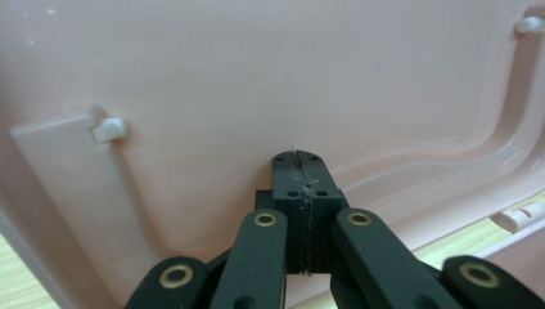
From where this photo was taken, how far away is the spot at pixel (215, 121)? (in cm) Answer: I'd say 11.1 centimetres.
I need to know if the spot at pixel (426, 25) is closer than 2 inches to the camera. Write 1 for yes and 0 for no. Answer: 0
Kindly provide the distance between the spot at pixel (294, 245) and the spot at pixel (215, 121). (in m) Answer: About 0.058 metres, straight-line.
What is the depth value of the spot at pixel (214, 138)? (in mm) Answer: That's 115 millimetres.
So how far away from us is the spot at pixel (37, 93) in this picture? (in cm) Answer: Approximately 8.8 centimetres.
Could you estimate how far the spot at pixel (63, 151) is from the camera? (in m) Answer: Looks like 0.093 metres.
